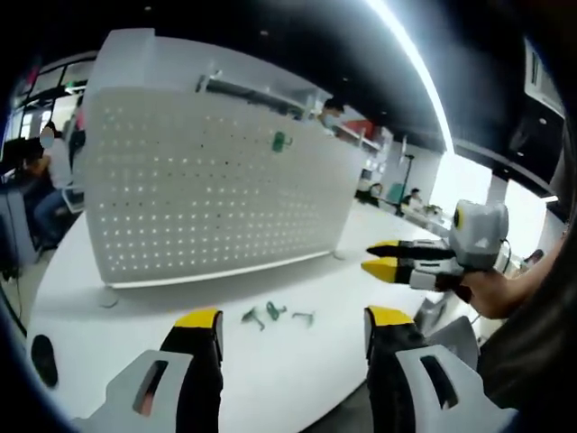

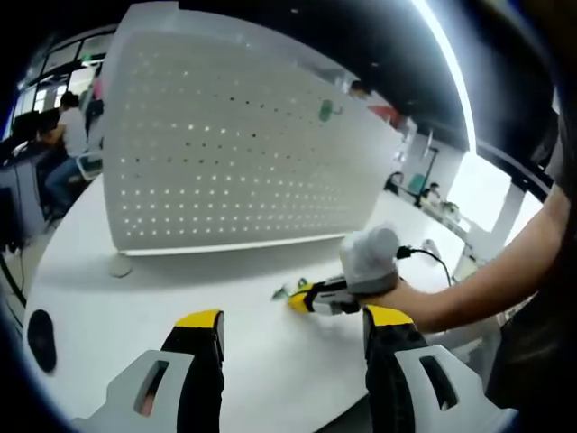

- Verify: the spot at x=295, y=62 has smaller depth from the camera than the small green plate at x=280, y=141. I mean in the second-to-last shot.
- No.
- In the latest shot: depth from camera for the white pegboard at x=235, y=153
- ~0.288 m.
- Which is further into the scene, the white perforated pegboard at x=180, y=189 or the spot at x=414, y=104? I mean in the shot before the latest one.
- The spot at x=414, y=104.
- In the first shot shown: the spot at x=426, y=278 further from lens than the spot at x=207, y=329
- Yes.
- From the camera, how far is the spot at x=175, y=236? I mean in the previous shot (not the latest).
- ~0.314 m.
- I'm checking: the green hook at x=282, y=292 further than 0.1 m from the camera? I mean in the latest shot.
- Yes.
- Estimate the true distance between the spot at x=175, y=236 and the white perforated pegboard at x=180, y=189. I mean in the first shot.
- ~0.089 m.
